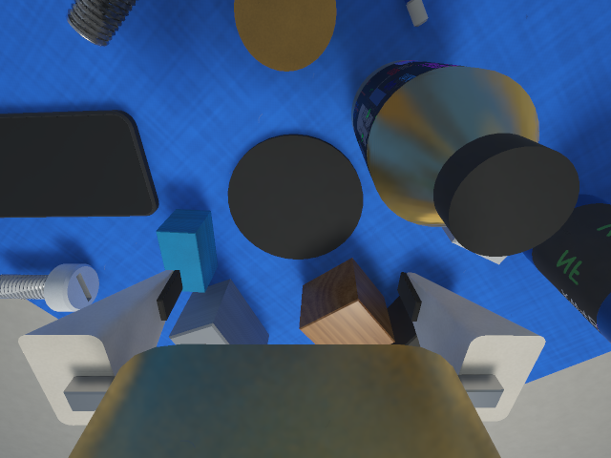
(1) Does the gap between the lens and the block @ (345, 308) exceed 0.1 m? True or false?
Solution: True
(2) Does the gap between the lens and the bottle @ (458, 156) exceed 0.1 m? True or false?
Solution: False
(3) Does the gap between the lens and the bolt @ (58, 287) exceed 0.6 m? True or false?
Solution: False
(4) Does the gap between the lens and the phone @ (73, 165) exceed 0.14 m? True or false?
Solution: True
(5) Does the gap between the lens and the coaster @ (295, 197) exceed 0.4 m? True or false?
Solution: False
(6) Does the gap between the lens and pixel (325, 137) exceed 0.1 m? True or false?
Solution: True
(7) Is the cylinder @ (285, 31) nearer than 0.2 m to the camera or not? True or false?
Solution: True
(8) Quick one: pixel (327, 272) or pixel (588, 374), which is farther out from the camera?
Solution: pixel (588, 374)
